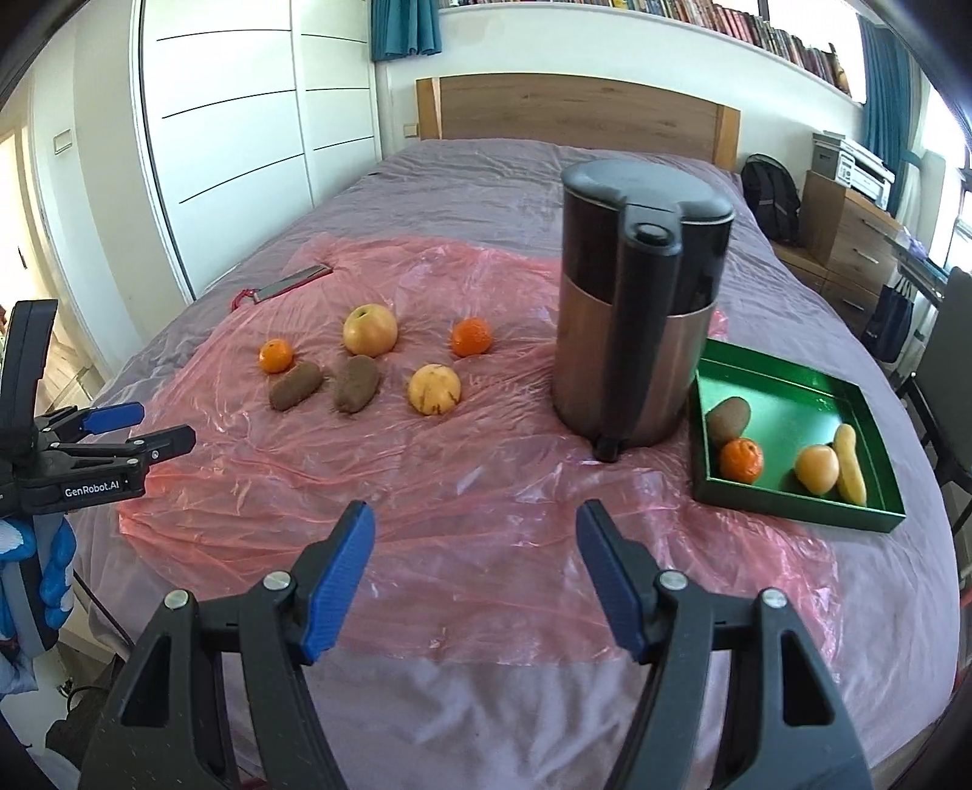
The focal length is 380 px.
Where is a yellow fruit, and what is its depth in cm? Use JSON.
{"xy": [433, 388], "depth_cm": 36.1}
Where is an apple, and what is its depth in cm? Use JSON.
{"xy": [369, 327], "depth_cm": 42.2}
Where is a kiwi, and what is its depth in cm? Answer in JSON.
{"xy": [727, 420], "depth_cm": 29.6}
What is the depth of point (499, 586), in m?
0.23
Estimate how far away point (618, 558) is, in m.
0.08
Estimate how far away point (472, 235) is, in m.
0.68
